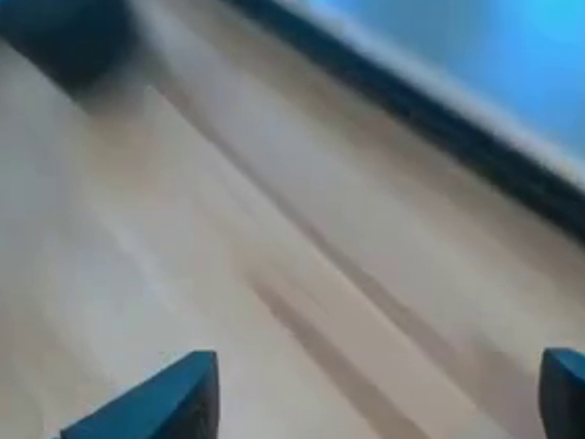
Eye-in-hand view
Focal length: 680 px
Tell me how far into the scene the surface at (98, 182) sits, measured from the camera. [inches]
18.5 inches.
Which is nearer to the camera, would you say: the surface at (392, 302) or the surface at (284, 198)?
The surface at (392, 302).
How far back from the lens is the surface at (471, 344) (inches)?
12.5 inches.
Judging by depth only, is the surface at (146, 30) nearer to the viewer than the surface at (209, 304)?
No.
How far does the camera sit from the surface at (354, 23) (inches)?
18.5 inches.
